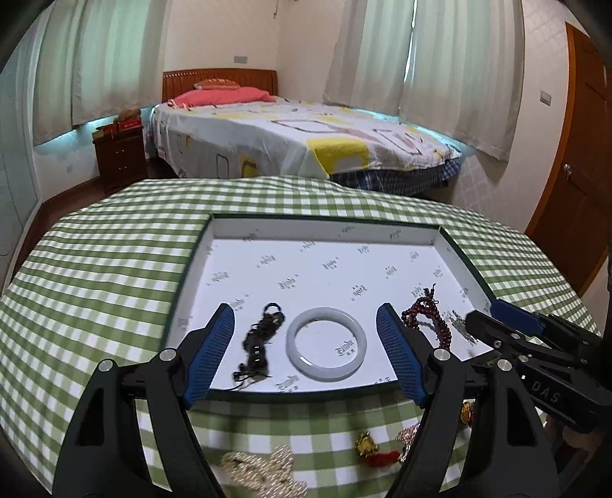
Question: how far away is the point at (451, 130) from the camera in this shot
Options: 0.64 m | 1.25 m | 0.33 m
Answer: 1.25 m

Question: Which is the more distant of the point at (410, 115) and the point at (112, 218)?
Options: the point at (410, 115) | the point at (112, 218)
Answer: the point at (410, 115)

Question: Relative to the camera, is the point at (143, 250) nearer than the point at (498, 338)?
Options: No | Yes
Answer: No

